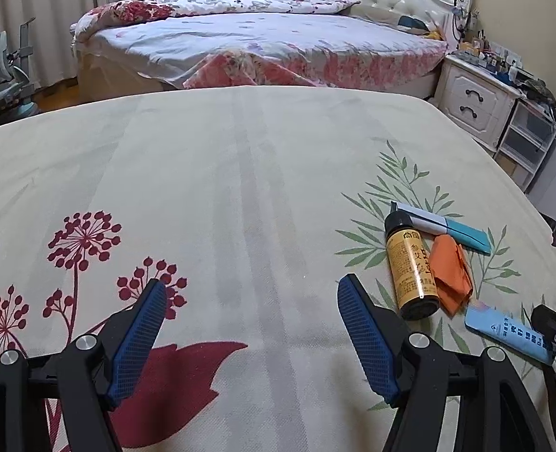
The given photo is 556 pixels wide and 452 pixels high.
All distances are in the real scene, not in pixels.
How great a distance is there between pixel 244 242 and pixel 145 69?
717mm

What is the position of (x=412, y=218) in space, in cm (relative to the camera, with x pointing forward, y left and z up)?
(19.5, -9.7, 0.4)

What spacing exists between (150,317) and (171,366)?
4.3 cm

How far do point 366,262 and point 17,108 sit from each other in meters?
2.40

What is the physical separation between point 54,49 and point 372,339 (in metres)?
2.92

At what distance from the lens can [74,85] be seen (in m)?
1.95

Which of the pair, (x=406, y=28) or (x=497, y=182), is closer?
(x=497, y=182)

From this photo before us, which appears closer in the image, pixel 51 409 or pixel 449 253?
pixel 51 409

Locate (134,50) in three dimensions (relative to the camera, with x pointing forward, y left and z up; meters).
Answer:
(0.675, 0.417, 0.520)

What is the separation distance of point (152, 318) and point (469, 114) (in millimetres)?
1987

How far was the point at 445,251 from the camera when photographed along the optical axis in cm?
17.4

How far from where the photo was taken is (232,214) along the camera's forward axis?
19.6 cm

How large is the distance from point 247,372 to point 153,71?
737 mm

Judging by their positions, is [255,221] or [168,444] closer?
[168,444]

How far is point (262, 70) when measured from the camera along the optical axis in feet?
1.72

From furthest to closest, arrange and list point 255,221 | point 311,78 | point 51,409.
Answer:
point 311,78 → point 255,221 → point 51,409

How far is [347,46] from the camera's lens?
76.8 cm

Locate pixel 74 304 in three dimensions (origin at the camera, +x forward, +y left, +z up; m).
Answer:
(0.132, 0.114, -0.047)

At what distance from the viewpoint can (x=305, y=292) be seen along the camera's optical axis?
0.16 meters

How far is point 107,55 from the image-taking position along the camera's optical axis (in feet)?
2.77

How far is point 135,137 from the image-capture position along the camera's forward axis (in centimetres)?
25.4

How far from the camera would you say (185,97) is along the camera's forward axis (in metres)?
0.32

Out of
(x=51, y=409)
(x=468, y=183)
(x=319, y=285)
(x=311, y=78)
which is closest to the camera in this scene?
(x=51, y=409)
